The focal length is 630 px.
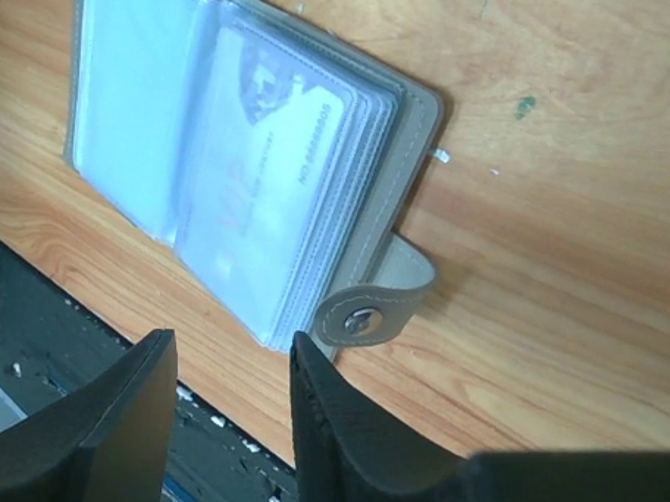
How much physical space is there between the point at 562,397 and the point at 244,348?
0.396 feet

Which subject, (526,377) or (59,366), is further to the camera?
(59,366)

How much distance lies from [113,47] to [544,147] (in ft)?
0.513

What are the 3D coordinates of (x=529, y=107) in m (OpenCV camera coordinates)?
(0.045, -0.033, 0.155)

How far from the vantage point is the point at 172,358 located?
13.3 cm

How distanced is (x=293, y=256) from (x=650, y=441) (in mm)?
105

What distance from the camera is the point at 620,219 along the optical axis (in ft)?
0.492

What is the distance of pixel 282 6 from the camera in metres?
0.190

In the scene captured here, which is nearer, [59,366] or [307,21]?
[307,21]

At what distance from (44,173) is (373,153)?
20.8 cm

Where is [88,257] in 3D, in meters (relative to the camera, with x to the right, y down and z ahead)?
(-0.124, 0.003, 0.304)

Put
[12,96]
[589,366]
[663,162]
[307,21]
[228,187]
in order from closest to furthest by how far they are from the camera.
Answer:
1. [663,162]
2. [589,366]
3. [307,21]
4. [228,187]
5. [12,96]

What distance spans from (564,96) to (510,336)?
63 mm

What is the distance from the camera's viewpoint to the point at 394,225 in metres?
0.187

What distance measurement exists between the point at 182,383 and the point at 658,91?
221 mm

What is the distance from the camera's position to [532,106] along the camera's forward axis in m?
0.155

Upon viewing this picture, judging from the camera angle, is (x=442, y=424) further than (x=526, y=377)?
Yes

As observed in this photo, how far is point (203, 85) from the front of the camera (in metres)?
0.205

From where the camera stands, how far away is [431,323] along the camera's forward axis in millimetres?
188

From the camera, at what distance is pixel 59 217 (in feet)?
1.024

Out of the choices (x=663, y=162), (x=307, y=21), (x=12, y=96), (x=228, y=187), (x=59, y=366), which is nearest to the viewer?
(x=663, y=162)

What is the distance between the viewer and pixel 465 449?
0.194 metres

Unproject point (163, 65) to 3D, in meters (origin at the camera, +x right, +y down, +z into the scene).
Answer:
(-0.059, -0.064, 0.213)
